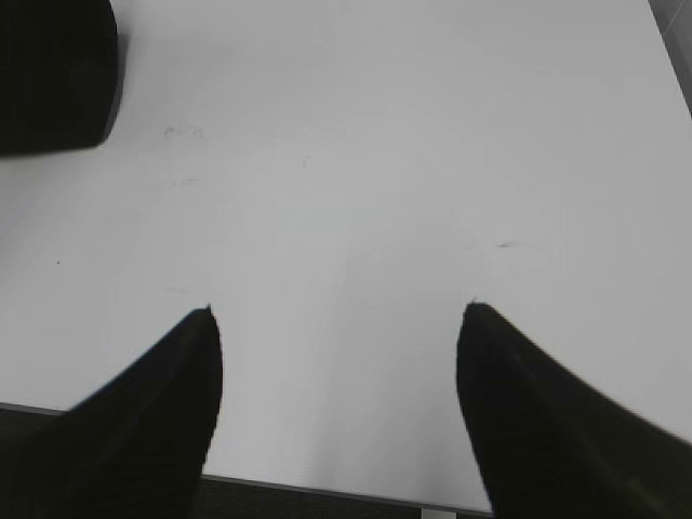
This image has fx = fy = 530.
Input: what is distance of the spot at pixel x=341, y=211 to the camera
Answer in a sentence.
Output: Seen from the camera, the spot at pixel x=341, y=211 lies at a depth of 40.2 cm.
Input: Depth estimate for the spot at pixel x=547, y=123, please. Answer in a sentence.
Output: From where the picture was taken, the spot at pixel x=547, y=123 is about 45.4 cm away.
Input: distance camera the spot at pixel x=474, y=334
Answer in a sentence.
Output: The estimated depth of the spot at pixel x=474, y=334 from the camera is 10.9 cm.
